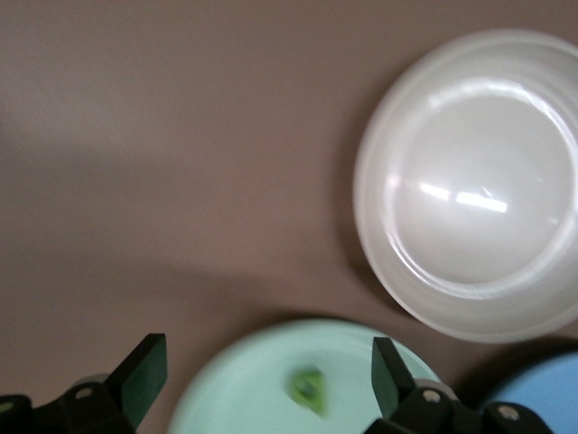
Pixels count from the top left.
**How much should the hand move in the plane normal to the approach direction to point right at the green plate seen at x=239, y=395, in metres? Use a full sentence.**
The in-plane displacement from the gripper axis to the green plate seen at x=239, y=395 amounts to 0.026 m to the left and 0.067 m down.

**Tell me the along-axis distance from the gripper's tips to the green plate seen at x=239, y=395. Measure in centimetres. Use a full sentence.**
The forward distance from the fingertips along the gripper's axis to the green plate seen at x=239, y=395 is 7.4 cm.

